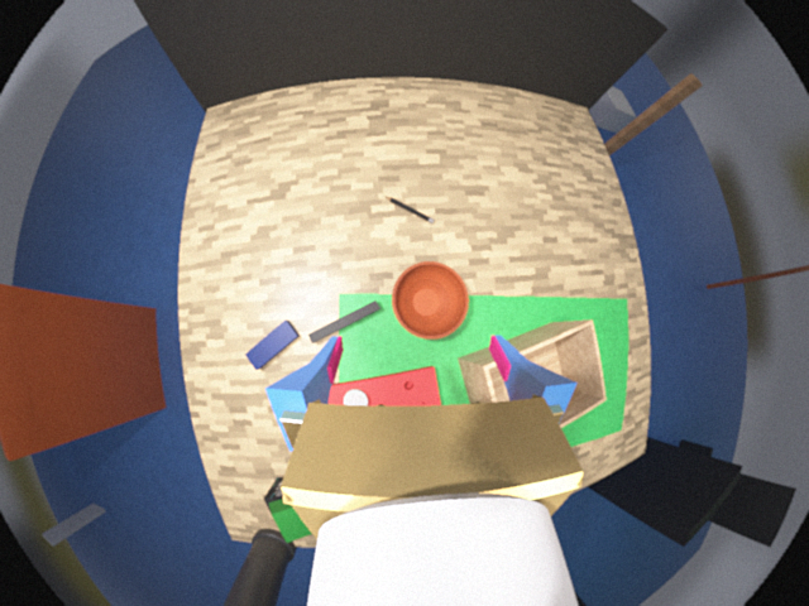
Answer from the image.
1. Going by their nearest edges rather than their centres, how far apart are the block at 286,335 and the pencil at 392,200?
about 10.1 inches
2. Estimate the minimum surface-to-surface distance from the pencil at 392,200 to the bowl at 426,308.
about 3.2 inches
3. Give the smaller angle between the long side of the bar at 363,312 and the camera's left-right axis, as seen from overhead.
about 27 degrees
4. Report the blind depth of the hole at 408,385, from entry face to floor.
about 0.6 inches
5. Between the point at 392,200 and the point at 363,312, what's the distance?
about 7.7 inches
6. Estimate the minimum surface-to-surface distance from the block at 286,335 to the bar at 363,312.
about 0.7 inches
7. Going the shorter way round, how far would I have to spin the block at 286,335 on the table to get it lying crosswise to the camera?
about 39 degrees
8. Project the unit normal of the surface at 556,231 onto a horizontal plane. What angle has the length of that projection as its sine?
about 0 degrees
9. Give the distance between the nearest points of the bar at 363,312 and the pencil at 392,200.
about 6.3 inches
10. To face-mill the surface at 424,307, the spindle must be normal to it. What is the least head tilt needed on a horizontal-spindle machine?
about 89 degrees
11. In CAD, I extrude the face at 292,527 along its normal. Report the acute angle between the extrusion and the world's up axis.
about 25 degrees
